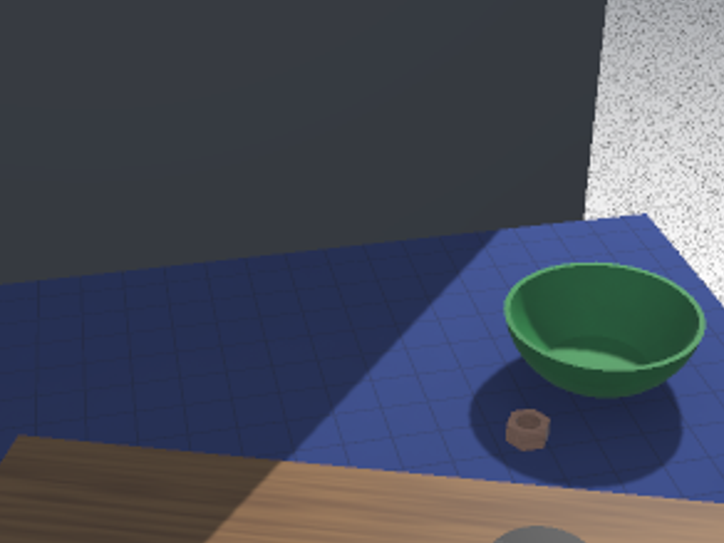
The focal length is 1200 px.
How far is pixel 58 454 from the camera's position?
0.577 meters

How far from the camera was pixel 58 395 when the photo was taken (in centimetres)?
62.3

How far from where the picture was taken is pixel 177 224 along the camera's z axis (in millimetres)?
867

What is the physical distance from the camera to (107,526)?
534 mm

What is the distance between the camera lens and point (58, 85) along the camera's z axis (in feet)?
2.625
